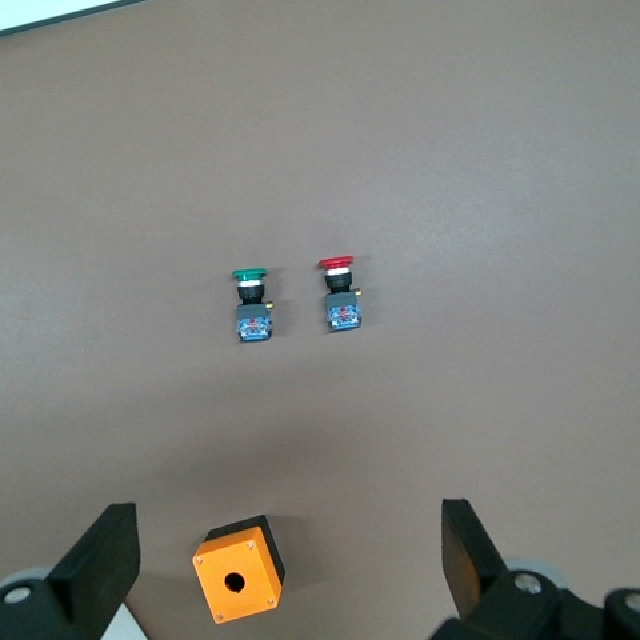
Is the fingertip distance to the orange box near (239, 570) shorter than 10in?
No

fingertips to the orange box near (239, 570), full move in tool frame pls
3.0in left, 9.6in down, 13.9in forward

